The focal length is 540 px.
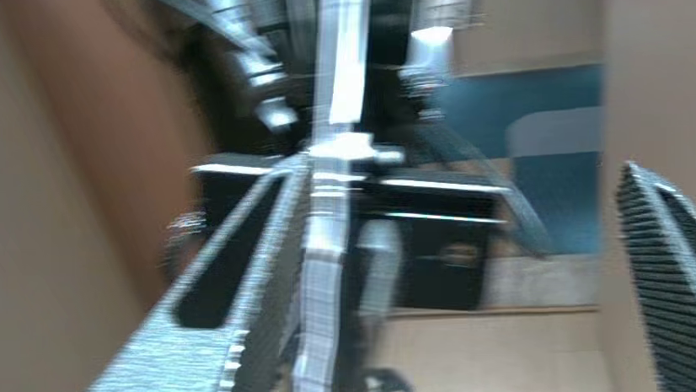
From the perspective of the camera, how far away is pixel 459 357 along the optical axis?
4.233ft

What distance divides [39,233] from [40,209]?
52mm

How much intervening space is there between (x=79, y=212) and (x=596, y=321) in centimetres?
124.9

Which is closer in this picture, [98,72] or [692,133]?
[692,133]

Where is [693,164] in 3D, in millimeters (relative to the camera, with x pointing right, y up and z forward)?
(391, 36, 565)

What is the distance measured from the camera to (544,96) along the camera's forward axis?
136.6 cm

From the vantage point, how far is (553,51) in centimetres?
134.6

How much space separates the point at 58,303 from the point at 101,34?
596 mm

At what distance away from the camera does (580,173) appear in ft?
4.365

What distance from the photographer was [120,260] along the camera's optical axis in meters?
1.440

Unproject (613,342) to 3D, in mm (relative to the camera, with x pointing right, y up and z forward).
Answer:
(555, -307, 1056)

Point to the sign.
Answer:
(321, 278)

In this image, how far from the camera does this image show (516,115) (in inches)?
55.33

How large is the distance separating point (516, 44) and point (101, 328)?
4.123 feet

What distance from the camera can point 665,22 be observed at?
2.023 ft

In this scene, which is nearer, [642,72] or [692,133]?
[692,133]

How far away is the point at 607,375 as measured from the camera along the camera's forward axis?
109.4cm

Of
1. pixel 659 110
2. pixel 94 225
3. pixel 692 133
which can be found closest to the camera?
pixel 692 133
